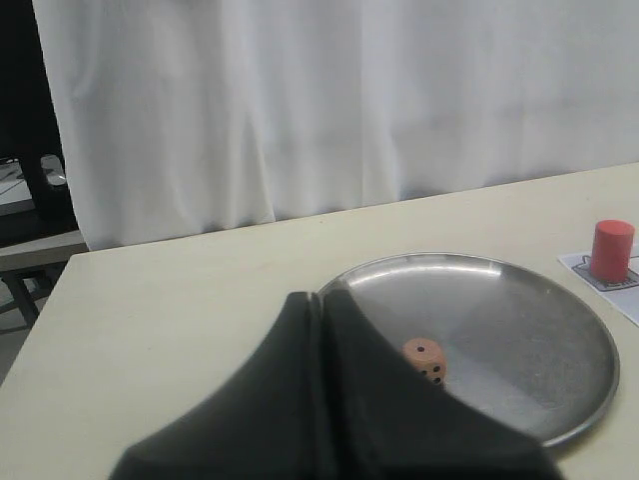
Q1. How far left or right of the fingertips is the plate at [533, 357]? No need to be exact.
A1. 17 centimetres right.

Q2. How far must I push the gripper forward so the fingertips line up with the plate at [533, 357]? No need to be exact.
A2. ~23 centimetres.

